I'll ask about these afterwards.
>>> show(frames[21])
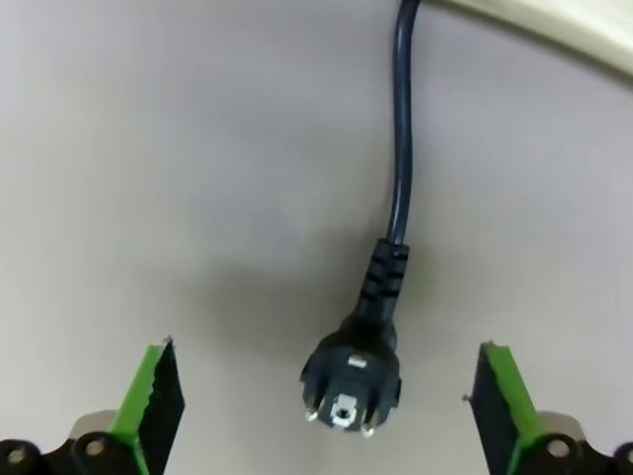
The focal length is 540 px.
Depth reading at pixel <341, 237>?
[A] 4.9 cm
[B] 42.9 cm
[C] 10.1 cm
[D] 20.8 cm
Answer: [D] 20.8 cm
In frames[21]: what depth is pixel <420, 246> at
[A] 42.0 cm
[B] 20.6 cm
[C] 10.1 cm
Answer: [B] 20.6 cm
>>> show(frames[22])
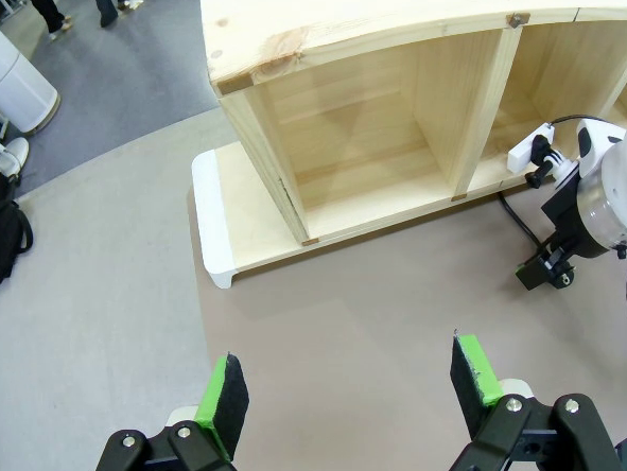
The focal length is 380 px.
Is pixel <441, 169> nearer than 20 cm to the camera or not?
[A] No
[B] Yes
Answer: [A] No
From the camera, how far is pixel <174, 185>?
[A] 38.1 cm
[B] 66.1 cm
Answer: [B] 66.1 cm
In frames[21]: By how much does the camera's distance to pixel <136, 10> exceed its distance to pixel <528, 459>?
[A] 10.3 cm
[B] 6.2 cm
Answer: [A] 10.3 cm
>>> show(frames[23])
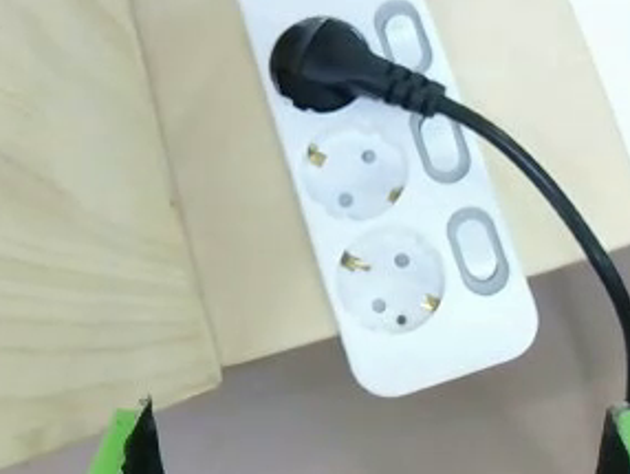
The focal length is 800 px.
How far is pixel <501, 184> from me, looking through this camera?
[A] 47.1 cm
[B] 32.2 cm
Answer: [B] 32.2 cm
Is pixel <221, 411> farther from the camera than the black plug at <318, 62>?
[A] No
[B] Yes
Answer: [B] Yes
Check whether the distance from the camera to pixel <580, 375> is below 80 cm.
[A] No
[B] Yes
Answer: [B] Yes
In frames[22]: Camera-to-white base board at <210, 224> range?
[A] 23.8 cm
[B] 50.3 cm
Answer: [B] 50.3 cm
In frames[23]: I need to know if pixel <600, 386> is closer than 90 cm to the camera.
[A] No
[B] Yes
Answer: [B] Yes
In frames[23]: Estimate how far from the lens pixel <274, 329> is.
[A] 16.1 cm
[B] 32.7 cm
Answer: [B] 32.7 cm
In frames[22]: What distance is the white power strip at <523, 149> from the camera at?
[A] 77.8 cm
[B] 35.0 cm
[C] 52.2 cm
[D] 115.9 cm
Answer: [B] 35.0 cm
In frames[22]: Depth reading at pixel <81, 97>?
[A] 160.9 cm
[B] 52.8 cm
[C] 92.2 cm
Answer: [A] 160.9 cm
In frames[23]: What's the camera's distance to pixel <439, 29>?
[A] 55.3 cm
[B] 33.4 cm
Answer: [B] 33.4 cm
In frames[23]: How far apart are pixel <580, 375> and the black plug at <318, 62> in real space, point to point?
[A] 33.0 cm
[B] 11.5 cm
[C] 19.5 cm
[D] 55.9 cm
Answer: [C] 19.5 cm
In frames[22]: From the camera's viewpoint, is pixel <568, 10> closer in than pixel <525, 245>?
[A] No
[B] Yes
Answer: [B] Yes
